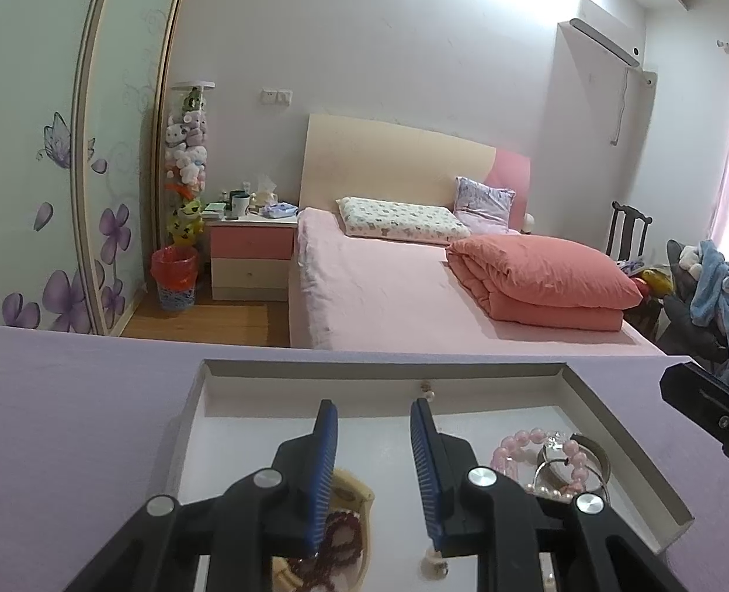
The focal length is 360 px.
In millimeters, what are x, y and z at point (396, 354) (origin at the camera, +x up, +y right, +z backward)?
(-48, 27, -295)

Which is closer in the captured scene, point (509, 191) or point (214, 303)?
point (214, 303)

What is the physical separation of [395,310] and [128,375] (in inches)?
35.53

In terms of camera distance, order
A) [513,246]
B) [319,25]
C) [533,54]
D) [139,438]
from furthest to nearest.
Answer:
1. [533,54]
2. [319,25]
3. [513,246]
4. [139,438]

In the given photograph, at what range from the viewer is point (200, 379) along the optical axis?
224 millimetres

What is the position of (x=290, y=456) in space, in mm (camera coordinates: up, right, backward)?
(-42, -20, -87)

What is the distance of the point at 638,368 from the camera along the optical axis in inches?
15.17

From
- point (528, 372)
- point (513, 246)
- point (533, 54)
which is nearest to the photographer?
point (528, 372)

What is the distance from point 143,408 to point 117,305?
1574 mm

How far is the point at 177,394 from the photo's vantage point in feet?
0.807

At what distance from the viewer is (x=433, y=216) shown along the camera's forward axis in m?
1.885

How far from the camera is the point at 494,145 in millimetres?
2107

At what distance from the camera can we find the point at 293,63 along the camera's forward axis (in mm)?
1696

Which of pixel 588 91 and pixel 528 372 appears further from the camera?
pixel 588 91

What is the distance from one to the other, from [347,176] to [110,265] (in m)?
1.345

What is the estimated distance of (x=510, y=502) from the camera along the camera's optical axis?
63mm

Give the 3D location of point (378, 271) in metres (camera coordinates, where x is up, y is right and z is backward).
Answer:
(0.092, 0.054, -1.351)

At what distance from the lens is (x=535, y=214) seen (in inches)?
93.31

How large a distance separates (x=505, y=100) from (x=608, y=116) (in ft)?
3.441

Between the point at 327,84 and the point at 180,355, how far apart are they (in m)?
1.960

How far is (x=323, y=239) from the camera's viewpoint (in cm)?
160.4

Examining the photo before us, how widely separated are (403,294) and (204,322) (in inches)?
40.68
